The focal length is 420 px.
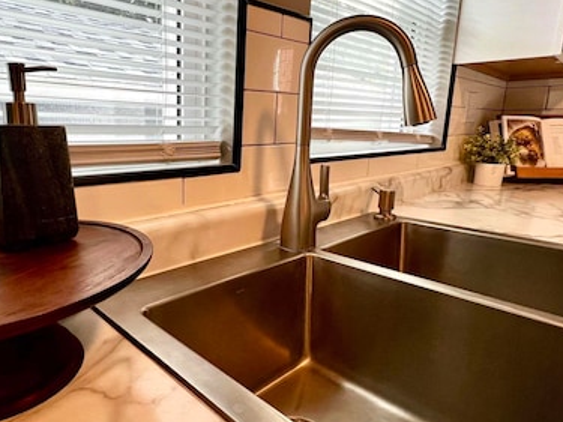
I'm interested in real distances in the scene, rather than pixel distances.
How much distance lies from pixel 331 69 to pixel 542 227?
2.19 feet

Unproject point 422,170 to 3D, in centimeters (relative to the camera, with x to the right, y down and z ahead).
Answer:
(49, -15, 158)

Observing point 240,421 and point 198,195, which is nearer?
point 240,421

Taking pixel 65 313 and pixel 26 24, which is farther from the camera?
pixel 26 24

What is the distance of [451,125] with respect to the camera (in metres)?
1.81

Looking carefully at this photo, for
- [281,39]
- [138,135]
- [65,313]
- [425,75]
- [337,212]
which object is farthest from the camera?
[425,75]

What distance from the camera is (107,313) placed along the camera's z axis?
1.77 feet

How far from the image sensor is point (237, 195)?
2.92 feet

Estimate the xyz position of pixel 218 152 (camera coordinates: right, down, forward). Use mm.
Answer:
(-137, -122, 865)

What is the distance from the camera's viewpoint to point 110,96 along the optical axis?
0.70 metres

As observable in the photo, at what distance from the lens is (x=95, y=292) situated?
1.15ft

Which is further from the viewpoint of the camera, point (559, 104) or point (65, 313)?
point (559, 104)

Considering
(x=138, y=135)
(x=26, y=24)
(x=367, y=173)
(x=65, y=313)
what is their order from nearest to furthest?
(x=65, y=313), (x=26, y=24), (x=138, y=135), (x=367, y=173)

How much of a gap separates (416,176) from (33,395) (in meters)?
1.34

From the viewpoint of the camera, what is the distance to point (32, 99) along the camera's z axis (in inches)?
23.7

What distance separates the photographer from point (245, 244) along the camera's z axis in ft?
2.82

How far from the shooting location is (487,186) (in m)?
1.78

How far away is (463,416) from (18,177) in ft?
2.42

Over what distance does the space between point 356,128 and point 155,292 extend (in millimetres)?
924

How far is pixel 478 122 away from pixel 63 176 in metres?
1.95

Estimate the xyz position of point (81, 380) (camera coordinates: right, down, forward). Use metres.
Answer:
(-0.20, 0.17, 0.40)

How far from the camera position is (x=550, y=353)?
0.61 m

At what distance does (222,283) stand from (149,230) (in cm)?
15
